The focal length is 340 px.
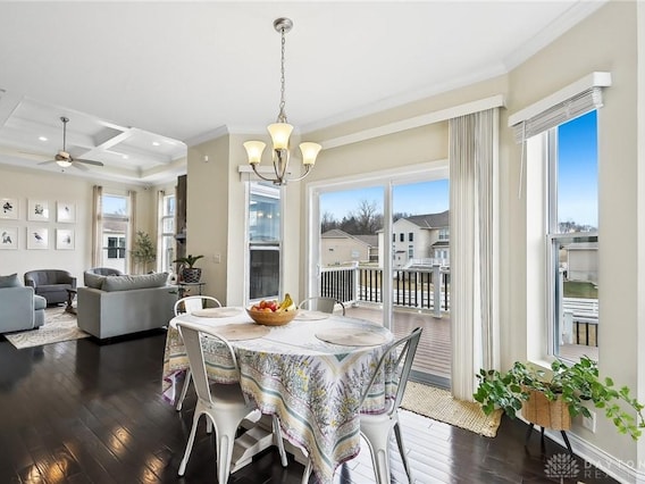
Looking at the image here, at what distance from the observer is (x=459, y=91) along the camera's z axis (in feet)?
10.7

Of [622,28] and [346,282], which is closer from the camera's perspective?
[622,28]

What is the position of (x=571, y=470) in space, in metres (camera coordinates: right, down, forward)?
(1.50, 1.38, 2.12)

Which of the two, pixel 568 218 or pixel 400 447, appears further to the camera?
pixel 568 218

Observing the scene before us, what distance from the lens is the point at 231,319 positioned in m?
2.46

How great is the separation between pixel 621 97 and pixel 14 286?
680cm

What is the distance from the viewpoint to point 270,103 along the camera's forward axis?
379 cm

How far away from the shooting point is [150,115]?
407 centimetres

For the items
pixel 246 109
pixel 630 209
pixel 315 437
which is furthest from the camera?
pixel 246 109

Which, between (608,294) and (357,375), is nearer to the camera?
(357,375)

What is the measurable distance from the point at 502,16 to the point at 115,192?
8703mm

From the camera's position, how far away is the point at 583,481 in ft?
6.69

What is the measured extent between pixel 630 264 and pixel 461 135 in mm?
1653

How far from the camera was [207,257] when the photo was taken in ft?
15.7

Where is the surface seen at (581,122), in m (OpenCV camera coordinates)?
(1.84, -0.85, 2.51)

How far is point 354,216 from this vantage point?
13.8ft

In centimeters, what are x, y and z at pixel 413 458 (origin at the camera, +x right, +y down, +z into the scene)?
(58, 137, 219)

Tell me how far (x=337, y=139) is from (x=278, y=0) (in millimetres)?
1946

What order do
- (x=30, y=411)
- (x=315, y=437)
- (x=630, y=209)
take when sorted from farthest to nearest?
(x=30, y=411) → (x=630, y=209) → (x=315, y=437)

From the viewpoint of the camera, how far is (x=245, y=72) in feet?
10.2

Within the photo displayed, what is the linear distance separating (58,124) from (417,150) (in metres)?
5.80

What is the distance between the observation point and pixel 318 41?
2.65 metres

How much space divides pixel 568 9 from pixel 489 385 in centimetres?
259
